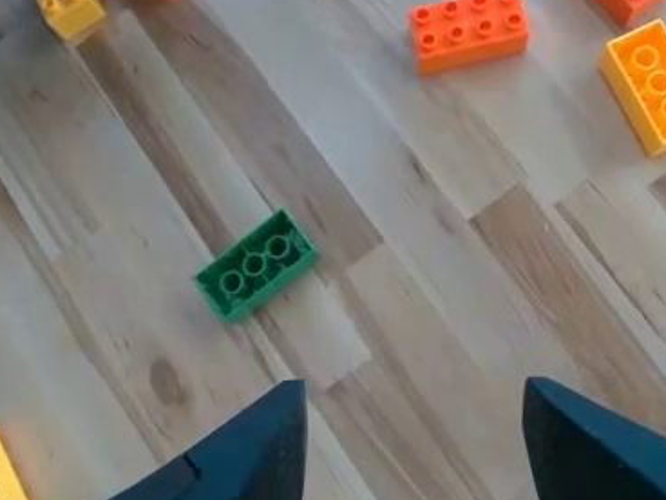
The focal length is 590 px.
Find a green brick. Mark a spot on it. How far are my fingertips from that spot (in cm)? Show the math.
Where the fingertips would meet: pixel (423, 402), depth ≈ 10.9 cm
Green brick: pixel (257, 263), depth ≈ 33.1 cm
Ahead = object depth - fingertip depth = 33.1 - 10.9 = 22.2 cm
Right of the fingertips ≈ -7.2 cm
Down from the fingertips ≈ -4.0 cm
Total distance = √(ahead² + right² + down²) = √(22.2² + (-7.2)² + (-4.0)²) = 23.7 cm
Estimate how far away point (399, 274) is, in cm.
33.8
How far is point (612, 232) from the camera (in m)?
0.329
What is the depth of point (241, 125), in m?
0.360
